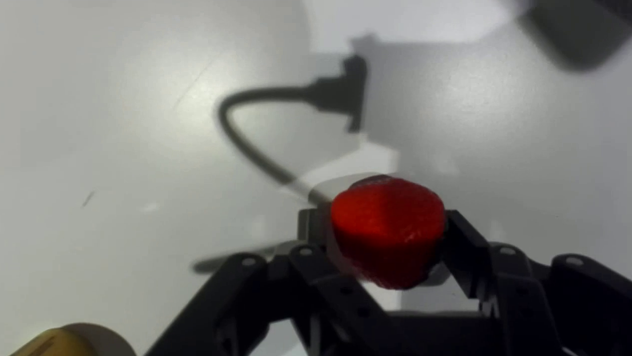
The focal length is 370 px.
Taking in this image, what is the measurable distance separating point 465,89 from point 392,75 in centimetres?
3.3

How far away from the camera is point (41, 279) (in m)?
0.19

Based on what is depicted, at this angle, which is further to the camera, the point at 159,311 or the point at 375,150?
the point at 159,311

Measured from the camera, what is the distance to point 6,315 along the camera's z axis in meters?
0.19

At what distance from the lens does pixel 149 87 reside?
6.50 inches

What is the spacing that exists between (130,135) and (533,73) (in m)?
0.18

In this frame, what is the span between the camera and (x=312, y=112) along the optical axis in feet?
0.55

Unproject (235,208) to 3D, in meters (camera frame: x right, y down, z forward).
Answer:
(-0.039, 0.015, 0.177)

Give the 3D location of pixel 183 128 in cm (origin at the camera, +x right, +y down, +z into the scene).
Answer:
(-6.1, -2.3, 16.9)

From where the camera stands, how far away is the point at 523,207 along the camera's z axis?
175 millimetres

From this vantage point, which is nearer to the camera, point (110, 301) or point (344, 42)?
point (344, 42)

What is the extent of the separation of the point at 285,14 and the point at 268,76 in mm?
27

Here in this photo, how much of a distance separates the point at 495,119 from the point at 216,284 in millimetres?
139

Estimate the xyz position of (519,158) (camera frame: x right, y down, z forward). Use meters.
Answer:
(0.095, -0.009, 0.170)

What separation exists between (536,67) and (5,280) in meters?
0.28

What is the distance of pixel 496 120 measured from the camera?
16.6cm

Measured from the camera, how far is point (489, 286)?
4.59 inches

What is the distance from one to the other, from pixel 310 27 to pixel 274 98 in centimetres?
3.4

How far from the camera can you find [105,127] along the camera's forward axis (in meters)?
0.17

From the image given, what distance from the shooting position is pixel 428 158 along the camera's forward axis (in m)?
0.17

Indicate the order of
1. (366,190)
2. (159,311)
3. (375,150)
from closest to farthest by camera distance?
(366,190)
(375,150)
(159,311)

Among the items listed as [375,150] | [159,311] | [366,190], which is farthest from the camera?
[159,311]

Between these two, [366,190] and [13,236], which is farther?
[13,236]
